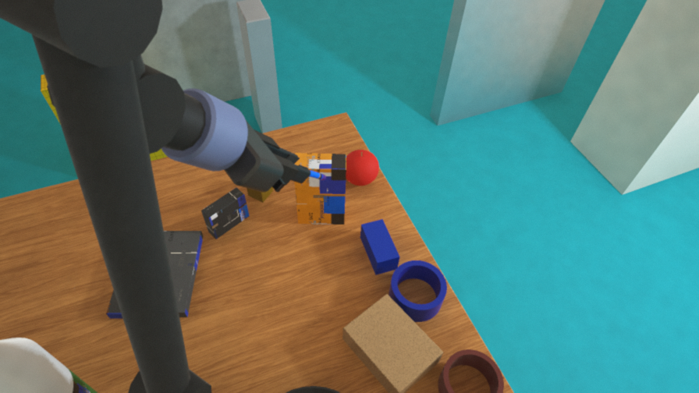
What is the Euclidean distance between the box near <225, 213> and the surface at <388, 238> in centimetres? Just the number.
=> 31.2
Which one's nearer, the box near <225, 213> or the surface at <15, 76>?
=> box near <225, 213>
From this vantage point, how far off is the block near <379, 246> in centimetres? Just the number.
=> 88.1
